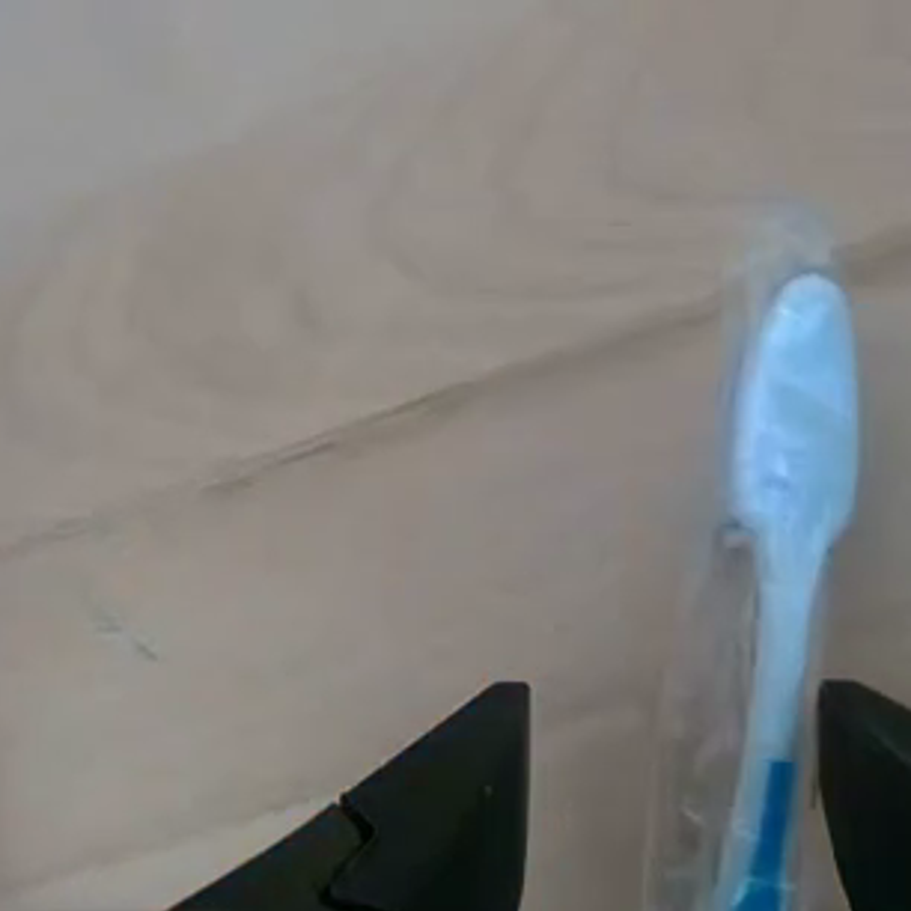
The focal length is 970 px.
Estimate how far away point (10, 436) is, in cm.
13.5
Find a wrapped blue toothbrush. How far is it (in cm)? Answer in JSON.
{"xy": [775, 596], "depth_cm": 11.3}
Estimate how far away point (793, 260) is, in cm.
12.2
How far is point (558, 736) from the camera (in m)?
0.120
